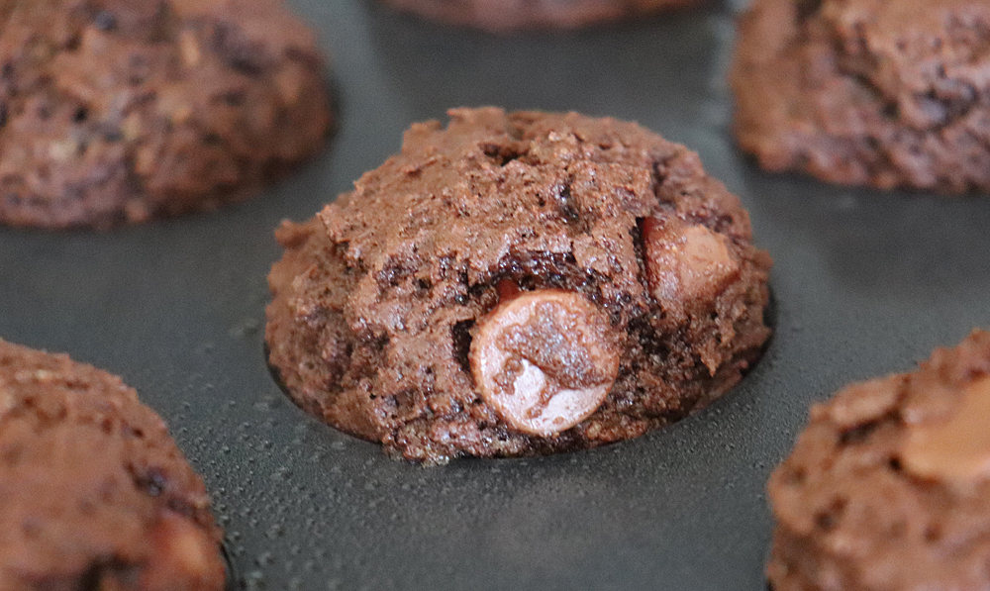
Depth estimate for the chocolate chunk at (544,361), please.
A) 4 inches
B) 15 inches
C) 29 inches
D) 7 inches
D
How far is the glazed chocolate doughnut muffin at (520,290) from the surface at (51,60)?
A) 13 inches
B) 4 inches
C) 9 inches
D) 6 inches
B
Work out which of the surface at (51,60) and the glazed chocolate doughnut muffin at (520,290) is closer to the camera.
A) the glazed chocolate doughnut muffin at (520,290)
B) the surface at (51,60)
A
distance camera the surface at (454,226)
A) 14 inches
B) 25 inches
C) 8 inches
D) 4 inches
C
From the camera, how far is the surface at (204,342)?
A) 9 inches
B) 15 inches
A
